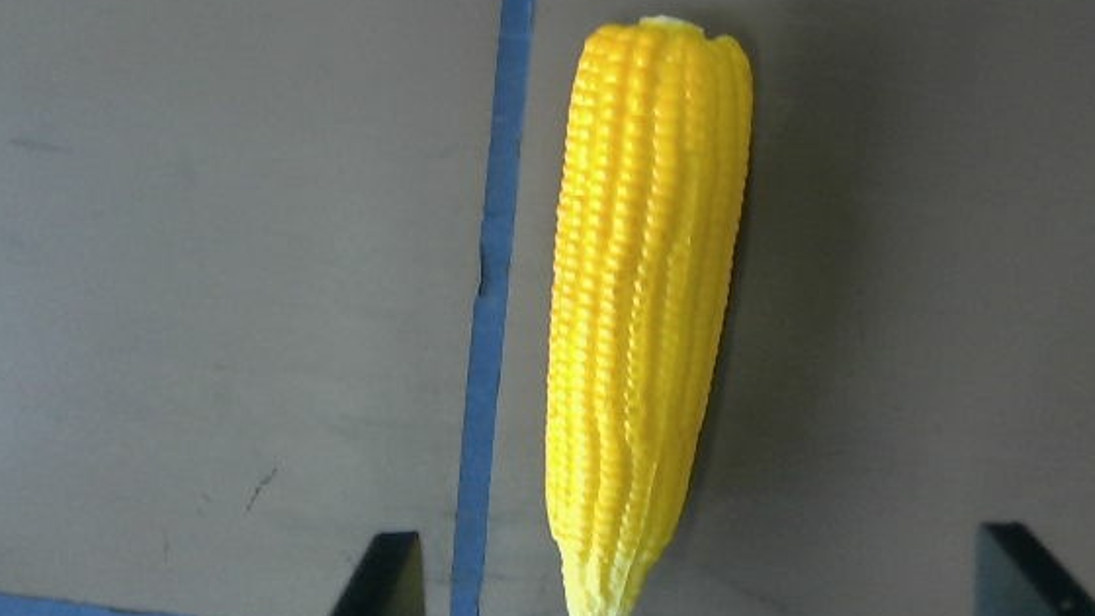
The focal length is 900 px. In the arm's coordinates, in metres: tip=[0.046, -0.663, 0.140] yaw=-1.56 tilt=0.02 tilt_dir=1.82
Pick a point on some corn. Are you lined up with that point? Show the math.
Corn: pixel (646, 319)
Spot straight below the gripper: (672, 396)
Offset right in the picture ≈ -0.007 m
Offset up in the picture ≈ 0.022 m
Picture right, in the arm's axes = (cos(yaw), sin(yaw)) = (cos(-1.56), sin(-1.56)) = (0.011, -1.000)
Picture up, in the arm's axes = (-sin(yaw), cos(yaw)) = (1.000, 0.011)
Move = offset right × picture right + offset up × picture up = -0.007 × (0.011, -1.000) + 0.022 × (1.000, 0.011) = (0.022, 0.007) m
Target = tip + move = (0.046, -0.663) + (0.022, 0.007) = (0.068, -0.656) m
Length of the move = √(0.022² + 0.007²) = 0.023 m
Lined up (within 0.02 m)? 0.023 ≥ 0.02, so no
